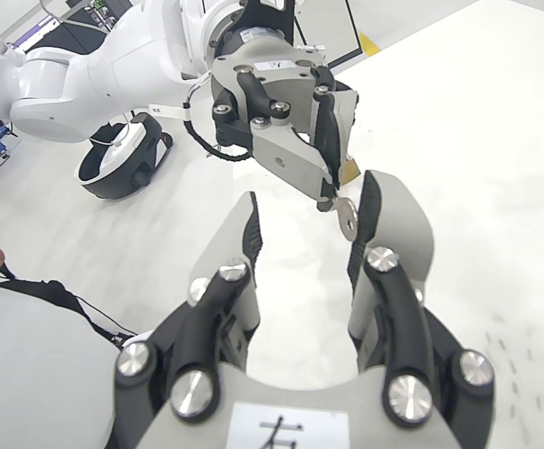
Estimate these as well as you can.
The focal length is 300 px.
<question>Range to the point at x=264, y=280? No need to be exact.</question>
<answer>15 inches</answer>
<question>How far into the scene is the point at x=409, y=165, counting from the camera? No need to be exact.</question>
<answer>14 inches</answer>
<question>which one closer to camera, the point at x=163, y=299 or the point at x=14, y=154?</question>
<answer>the point at x=163, y=299</answer>
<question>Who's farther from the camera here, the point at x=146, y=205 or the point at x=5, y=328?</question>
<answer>the point at x=146, y=205</answer>
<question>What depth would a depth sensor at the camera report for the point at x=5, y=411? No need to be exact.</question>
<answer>12 inches</answer>
